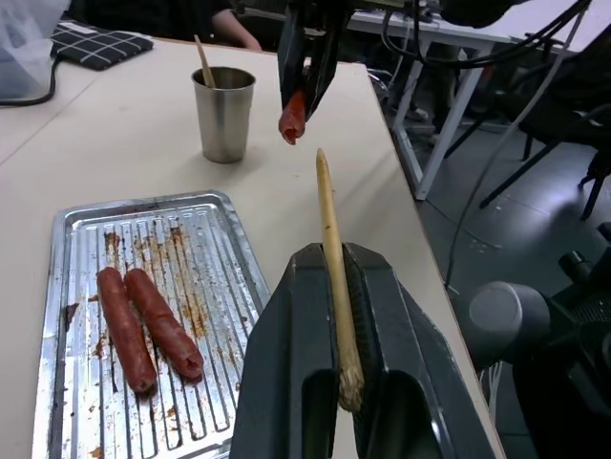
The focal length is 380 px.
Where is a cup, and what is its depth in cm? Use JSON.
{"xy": [223, 105], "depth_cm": 36.6}
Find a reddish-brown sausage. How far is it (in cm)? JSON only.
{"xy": [121, 320], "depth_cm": 23.1}
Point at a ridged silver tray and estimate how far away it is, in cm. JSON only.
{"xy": [187, 239], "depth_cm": 30.5}
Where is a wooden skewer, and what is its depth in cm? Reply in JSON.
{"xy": [350, 370], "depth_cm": 6.4}
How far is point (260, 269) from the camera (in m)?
0.285
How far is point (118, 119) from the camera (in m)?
0.465
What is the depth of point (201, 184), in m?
0.377
